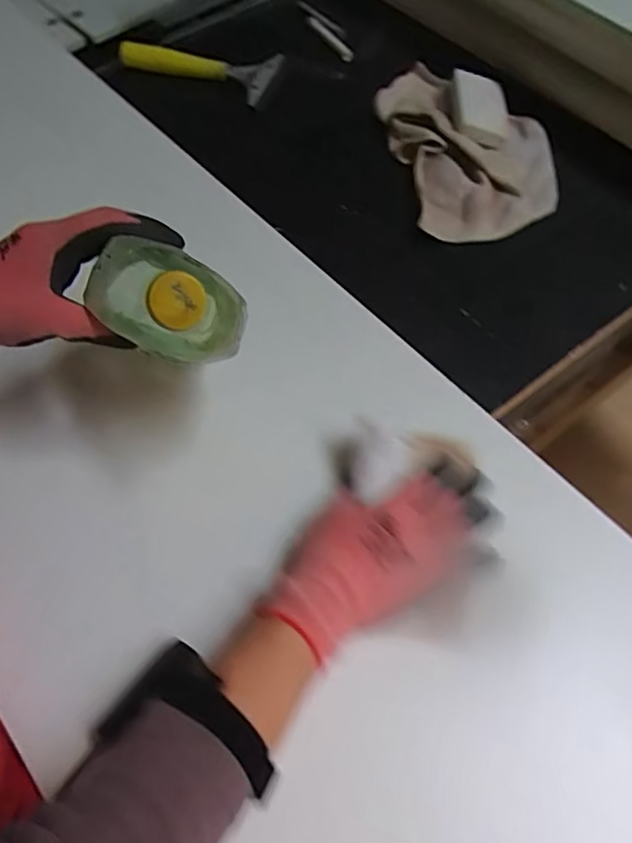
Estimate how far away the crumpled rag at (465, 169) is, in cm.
66.3
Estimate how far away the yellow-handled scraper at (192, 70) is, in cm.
75.2
